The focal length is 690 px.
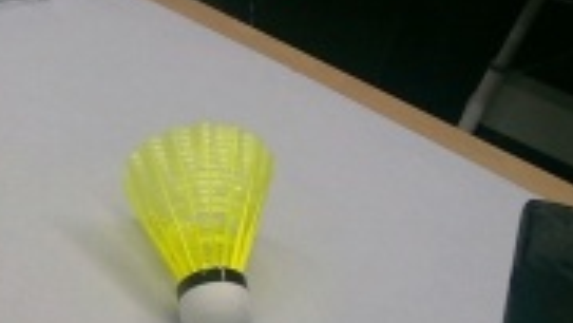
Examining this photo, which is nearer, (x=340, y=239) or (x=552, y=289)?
(x=552, y=289)

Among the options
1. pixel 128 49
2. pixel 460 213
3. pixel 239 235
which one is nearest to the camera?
pixel 239 235

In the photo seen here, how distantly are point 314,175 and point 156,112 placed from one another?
0.316 ft

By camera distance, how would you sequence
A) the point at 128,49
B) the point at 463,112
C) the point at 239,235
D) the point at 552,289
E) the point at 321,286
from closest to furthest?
the point at 552,289 < the point at 239,235 < the point at 321,286 < the point at 128,49 < the point at 463,112

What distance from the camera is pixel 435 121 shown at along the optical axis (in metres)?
0.56

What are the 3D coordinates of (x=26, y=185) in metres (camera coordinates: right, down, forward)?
(-0.116, 0.011, 0.294)

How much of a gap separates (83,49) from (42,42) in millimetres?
27

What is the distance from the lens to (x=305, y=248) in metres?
0.33

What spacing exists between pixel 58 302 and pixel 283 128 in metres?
0.21

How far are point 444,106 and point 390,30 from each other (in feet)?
0.80

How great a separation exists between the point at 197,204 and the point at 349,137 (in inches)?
8.02

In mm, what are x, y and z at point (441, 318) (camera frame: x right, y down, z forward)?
(67, 70, 318)

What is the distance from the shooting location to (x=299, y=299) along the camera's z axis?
0.29 m

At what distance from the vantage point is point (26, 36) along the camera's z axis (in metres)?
0.42

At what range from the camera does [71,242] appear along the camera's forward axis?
273mm

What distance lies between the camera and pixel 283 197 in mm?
359

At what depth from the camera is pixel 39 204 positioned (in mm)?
286

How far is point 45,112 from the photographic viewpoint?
1.155 ft

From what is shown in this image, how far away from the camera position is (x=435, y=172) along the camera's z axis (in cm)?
44.6

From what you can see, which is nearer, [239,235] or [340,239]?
[239,235]

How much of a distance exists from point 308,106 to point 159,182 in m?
0.22

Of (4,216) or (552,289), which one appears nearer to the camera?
(552,289)

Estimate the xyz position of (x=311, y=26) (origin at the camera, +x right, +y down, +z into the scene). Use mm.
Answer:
(63, -386, 2045)
